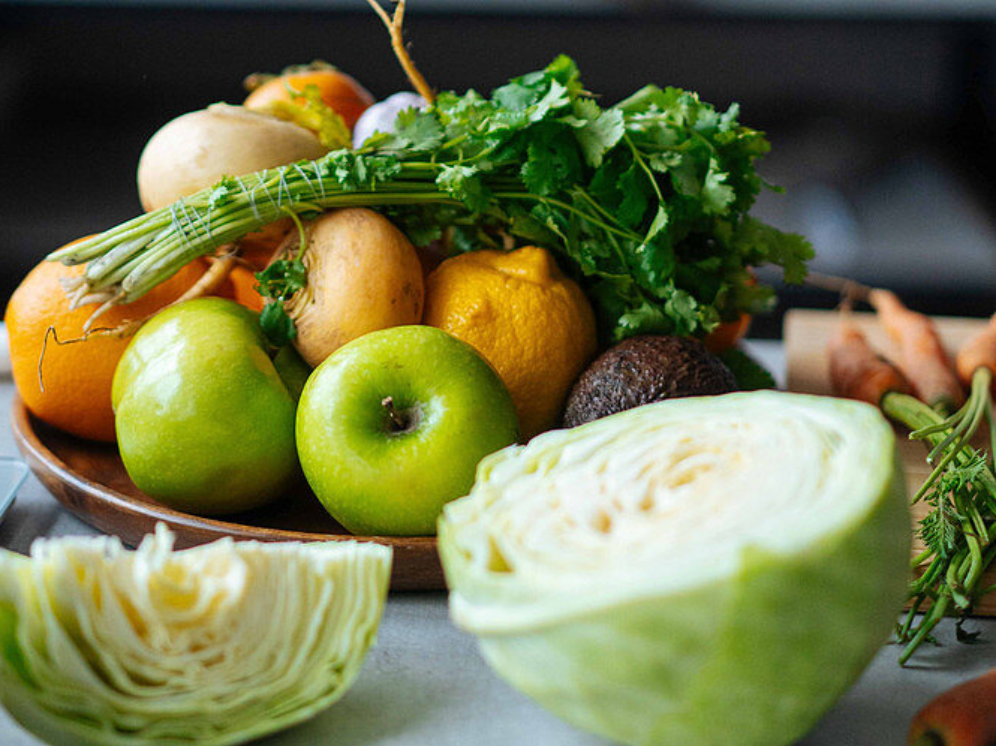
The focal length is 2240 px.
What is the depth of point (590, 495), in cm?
70.6
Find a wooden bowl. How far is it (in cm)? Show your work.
Position in the image: (138, 513)
Edge pixels: (26, 460), (441, 572)
Size in pixels = √((441 − 26)² + (572 − 460)²) = 430 px
Actual size ≈ 16.3 cm
Distance from the camera = focal length × actual size / size in pixels = 2240 × 16.3 / 430 = 84.9 cm
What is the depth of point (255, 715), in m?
0.716
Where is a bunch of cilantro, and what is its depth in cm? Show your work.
Position in the image: (518, 187)
Edge pixels: (57, 253), (802, 240)
Size in pixels = √((802 − 57)² + (253 − 240)²) = 745 px
Actual size ≈ 29.3 cm
Distance from the camera = focal length × actual size / size in pixels = 2240 × 29.3 / 745 = 88.1 cm
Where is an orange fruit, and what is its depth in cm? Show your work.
Position in the image: (74, 352)
Edge pixels: (30, 409), (192, 261)
Size in pixels = √((192 − 30)² + (409 − 261)²) = 219 px
Actual size ≈ 8.7 cm
Distance from the camera = focal length × actual size / size in pixels = 2240 × 8.7 / 219 = 89.0 cm
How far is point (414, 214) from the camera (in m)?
0.904
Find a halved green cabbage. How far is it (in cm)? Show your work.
Position in the image: (686, 568)
Edge pixels: (453, 601), (908, 538)
Size in pixels = √((908 − 453)² + (601 − 538)²) = 459 px
Actual size ≈ 13.9 cm
Distance from the camera = focal length × actual size / size in pixels = 2240 × 13.9 / 459 = 67.8 cm
